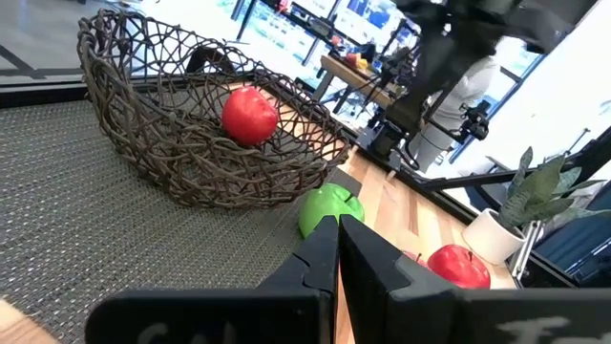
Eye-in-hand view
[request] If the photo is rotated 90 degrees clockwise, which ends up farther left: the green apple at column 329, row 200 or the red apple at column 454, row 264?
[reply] The red apple
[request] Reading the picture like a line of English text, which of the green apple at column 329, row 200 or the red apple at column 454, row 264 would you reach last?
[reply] The red apple
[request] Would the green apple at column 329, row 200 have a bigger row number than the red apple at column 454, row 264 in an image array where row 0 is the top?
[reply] No
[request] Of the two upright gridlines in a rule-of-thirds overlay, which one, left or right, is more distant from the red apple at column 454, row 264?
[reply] Left
